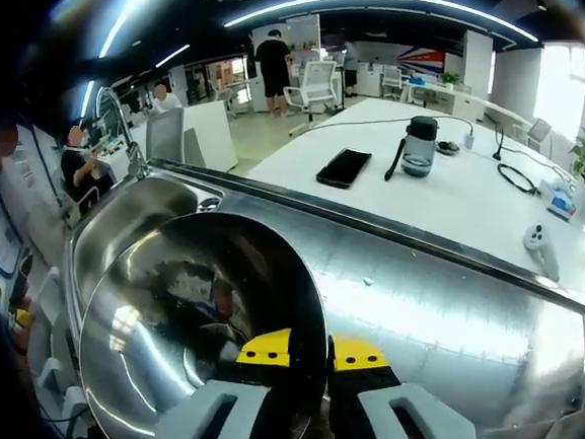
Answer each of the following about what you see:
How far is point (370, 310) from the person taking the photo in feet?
0.58

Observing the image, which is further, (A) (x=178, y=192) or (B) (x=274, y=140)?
(B) (x=274, y=140)

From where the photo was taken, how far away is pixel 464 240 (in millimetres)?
263

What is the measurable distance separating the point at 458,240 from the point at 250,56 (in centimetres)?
534.6

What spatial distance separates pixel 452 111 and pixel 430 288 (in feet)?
11.68

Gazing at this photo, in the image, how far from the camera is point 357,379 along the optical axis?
0.06 m

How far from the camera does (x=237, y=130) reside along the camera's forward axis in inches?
130.93

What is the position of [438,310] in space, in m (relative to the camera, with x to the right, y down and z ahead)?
(0.140, 0.089, 0.160)

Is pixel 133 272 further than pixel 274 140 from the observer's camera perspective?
No

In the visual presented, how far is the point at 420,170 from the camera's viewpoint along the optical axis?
39.8 cm

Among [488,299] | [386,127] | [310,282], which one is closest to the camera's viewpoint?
[310,282]

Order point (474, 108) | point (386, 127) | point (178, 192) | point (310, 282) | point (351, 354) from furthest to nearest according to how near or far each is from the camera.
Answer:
point (474, 108), point (386, 127), point (178, 192), point (310, 282), point (351, 354)

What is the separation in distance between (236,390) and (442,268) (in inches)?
9.25

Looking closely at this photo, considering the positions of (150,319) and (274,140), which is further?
(274,140)

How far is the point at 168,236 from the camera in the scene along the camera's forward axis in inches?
6.52

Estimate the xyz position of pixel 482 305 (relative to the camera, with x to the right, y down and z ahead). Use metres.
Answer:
(0.198, 0.091, 0.146)

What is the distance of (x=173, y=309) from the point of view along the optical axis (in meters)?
0.17

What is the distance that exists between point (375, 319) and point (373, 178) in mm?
318

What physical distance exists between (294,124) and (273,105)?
756mm

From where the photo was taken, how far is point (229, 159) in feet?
6.92

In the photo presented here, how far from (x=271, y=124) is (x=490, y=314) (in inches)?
140.92

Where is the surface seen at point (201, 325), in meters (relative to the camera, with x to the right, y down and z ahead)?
(-0.089, 0.099, 0.172)

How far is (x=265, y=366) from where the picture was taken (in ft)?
0.24
